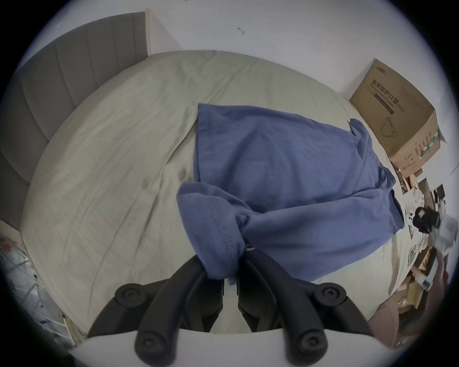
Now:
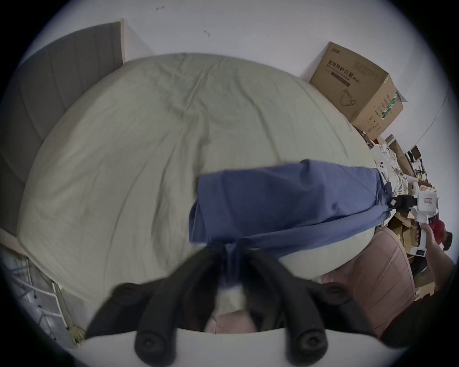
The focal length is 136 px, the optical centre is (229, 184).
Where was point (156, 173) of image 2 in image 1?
[126, 243]
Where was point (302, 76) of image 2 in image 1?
[342, 93]
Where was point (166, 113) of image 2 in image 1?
[157, 142]
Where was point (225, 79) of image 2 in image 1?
[253, 90]
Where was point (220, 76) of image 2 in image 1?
[247, 83]
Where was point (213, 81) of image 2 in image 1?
[235, 91]
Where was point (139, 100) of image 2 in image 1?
[135, 113]
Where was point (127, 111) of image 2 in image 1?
[117, 128]
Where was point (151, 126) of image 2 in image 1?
[133, 162]
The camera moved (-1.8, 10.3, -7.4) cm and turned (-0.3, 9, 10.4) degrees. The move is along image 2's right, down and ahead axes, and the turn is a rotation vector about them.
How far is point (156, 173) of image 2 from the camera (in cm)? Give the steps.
Same point in image 1: (126, 243)
Lens distortion: too large to triangulate
Estimated depth ~ 17.1 cm
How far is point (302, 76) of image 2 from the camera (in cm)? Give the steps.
Same point in image 1: (342, 93)
Lens distortion: too large to triangulate
Estimated depth ~ 83.1 cm
